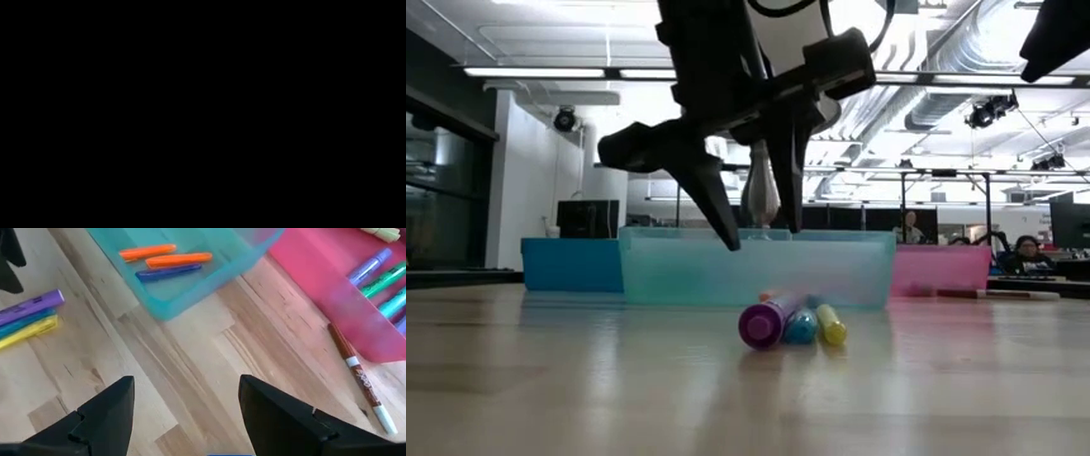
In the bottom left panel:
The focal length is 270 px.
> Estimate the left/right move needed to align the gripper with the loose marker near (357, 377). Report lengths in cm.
Right: 21.2 centimetres.
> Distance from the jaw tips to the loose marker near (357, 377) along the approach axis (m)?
0.175 metres.
